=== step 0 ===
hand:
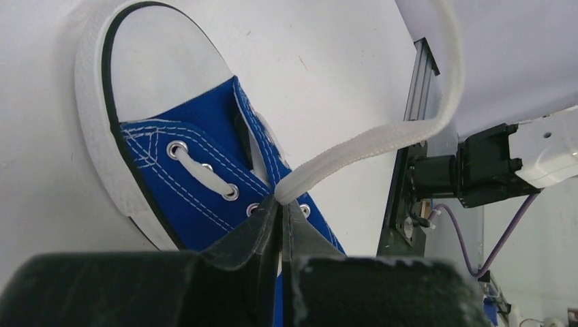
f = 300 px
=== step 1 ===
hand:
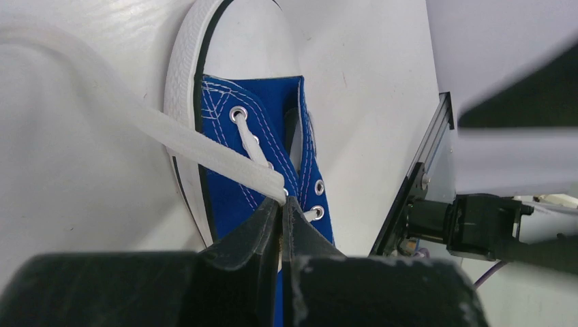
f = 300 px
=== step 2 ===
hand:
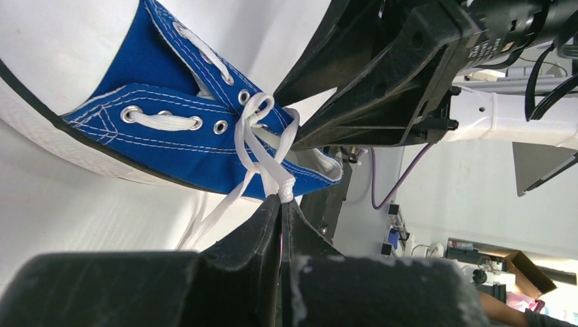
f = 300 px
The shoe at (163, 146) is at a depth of 15.9 cm.
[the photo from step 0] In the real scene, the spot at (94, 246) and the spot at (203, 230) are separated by 5.1 cm, point to point.
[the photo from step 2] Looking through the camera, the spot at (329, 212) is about 45.7 cm away.
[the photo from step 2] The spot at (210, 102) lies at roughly 16.8 cm from the camera.
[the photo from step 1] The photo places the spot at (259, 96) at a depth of 16.7 cm.
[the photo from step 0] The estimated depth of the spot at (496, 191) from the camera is 34.3 cm.
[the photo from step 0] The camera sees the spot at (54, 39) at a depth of 13.7 cm.
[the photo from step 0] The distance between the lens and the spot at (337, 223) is 29.8 cm.
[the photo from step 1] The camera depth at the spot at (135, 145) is 15.2 cm.
